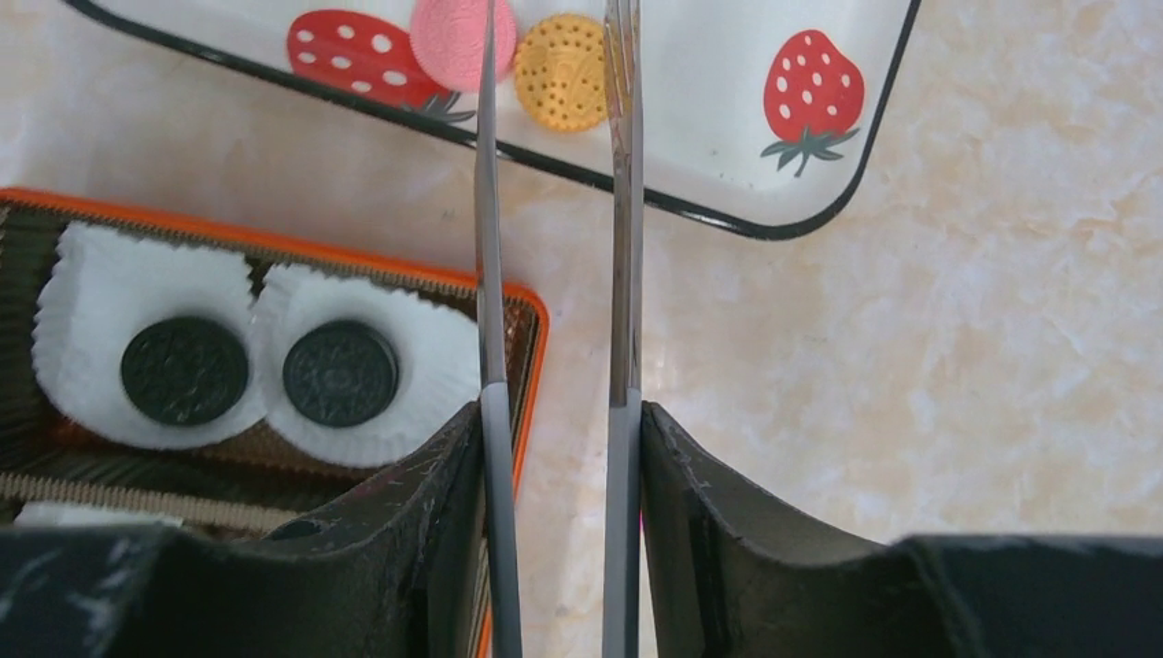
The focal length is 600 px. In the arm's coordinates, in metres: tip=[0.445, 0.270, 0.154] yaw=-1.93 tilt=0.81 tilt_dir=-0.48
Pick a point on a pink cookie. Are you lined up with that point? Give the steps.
Pink cookie: at (460, 33)
Going straight down, the gripper lands at: (543, 372)
Gap right in the picture ≈ -0.032 m
Gap up in the picture ≈ 0.141 m
Picture right, in the arm's axes = (cos(yaw), sin(yaw)) = (cos(-1.93), sin(-1.93)) = (-0.352, -0.936)
Picture up, in the arm's axes = (-sin(yaw), cos(yaw)) = (0.936, -0.352)
Move = gap right * picture right + gap up * picture up = -0.032 * (-0.352, -0.936) + 0.141 * (0.936, -0.352) = (0.143, -0.020) m
Goal = tip + move = (0.445, 0.270) + (0.143, -0.020) = (0.588, 0.250) m
Distance to move = sqrt(0.143^2 + (-0.020)^2) = 0.144 m
Lined up (within 0.02 m)? 0.144 >= 0.02, so no
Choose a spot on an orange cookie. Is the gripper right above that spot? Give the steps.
Orange cookie: at (565, 71)
Going straight down, the gripper lands at: (543, 372)
Gap right in the picture ≈ 0.012 m
Gap up in the picture ≈ 0.125 m
Picture right, in the arm's axes = (cos(yaw), sin(yaw)) = (cos(-1.93), sin(-1.93)) = (-0.352, -0.936)
Picture up, in the arm's axes = (-sin(yaw), cos(yaw)) = (0.936, -0.352)
Move = gap right * picture right + gap up * picture up = 0.012 * (-0.352, -0.936) + 0.125 * (0.936, -0.352) = (0.113, -0.055) m
Goal = tip + move = (0.445, 0.270) + (0.113, -0.055) = (0.558, 0.215) m
Distance to move = sqrt(0.113^2 + (-0.055)^2) = 0.126 m
Lined up (within 0.02 m)? 0.126 >= 0.02, so no
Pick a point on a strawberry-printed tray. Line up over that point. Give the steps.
Strawberry-printed tray: at (712, 151)
Going straight down, the gripper lands at: (543, 372)
Gap right in the picture ≈ 0.080 m
Gap up in the picture ≈ 0.096 m
Picture right, in the arm's axes = (cos(yaw), sin(yaw)) = (cos(-1.93), sin(-1.93)) = (-0.352, -0.936)
Picture up, in the arm's axes = (-sin(yaw), cos(yaw)) = (0.936, -0.352)
Move = gap right * picture right + gap up * picture up = 0.080 * (-0.352, -0.936) + 0.096 * (0.936, -0.352) = (0.062, -0.109) m
Goal = tip + move = (0.445, 0.270) + (0.062, -0.109) = (0.507, 0.161) m
Distance to move = sqrt(0.062^2 + (-0.109)^2) = 0.125 m
Lined up before the move (within 0.02 m)? 0.125 >= 0.02, so no
